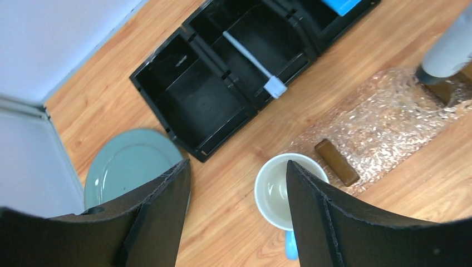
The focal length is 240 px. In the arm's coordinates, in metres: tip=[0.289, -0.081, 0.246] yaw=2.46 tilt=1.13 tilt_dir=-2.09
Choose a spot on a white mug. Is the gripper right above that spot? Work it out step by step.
White mug: pixel (271, 196)
Where the gripper would land: (278, 175)
Error right in the picture ≈ -0.010 m
Error up in the picture ≈ -0.024 m
Picture right, in the arm's axes = (cos(yaw), sin(yaw)) = (cos(2.46), sin(2.46)) = (-0.777, 0.630)
Picture up, in the arm's axes = (-sin(yaw), cos(yaw)) = (-0.630, -0.777)
Move = error right · picture right + error up · picture up = -0.010 · (-0.777, 0.630) + (-0.024) · (-0.630, -0.777) = (0.023, 0.012) m
Target = tip + move = (0.289, -0.081) + (0.023, 0.012) = (0.312, -0.069) m
Length of the move = √(0.023² + 0.012²) = 0.026 m
Lined up (within 0.02 m)? 0.026 ≥ 0.02, so no
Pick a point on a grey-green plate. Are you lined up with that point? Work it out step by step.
Grey-green plate: pixel (139, 154)
Where the gripper would land: (278, 175)
Error right in the picture ≈ -0.268 m
Error up in the picture ≈ 0.044 m
Picture right, in the arm's axes = (cos(yaw), sin(yaw)) = (cos(2.46), sin(2.46)) = (-0.777, 0.630)
Picture up, in the arm's axes = (-sin(yaw), cos(yaw)) = (-0.630, -0.777)
Move = error right · picture right + error up · picture up = -0.268 · (-0.777, 0.630) + 0.044 · (-0.630, -0.777) = (0.181, -0.203) m
Target = tip + move = (0.289, -0.081) + (0.181, -0.203) = (0.470, -0.284) m
Length of the move = √(0.181² + (-0.203)²) = 0.272 m
Lined up (within 0.02 m)? 0.272 ≥ 0.02, so no
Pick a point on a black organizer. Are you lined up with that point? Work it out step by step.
Black organizer: pixel (198, 83)
Where the gripper would land: (278, 175)
Error right in the picture ≈ -0.155 m
Error up in the picture ≈ 0.172 m
Picture right, in the arm's axes = (cos(yaw), sin(yaw)) = (cos(2.46), sin(2.46)) = (-0.777, 0.630)
Picture up, in the arm's axes = (-sin(yaw), cos(yaw)) = (-0.630, -0.777)
Move = error right · picture right + error up · picture up = -0.155 · (-0.777, 0.630) + 0.172 · (-0.630, -0.777) = (0.012, -0.231) m
Target = tip + move = (0.289, -0.081) + (0.012, -0.231) = (0.301, -0.312) m
Length of the move = √(0.012² + (-0.231)²) = 0.231 m
Lined up (within 0.02 m)? 0.231 ≥ 0.02, so no
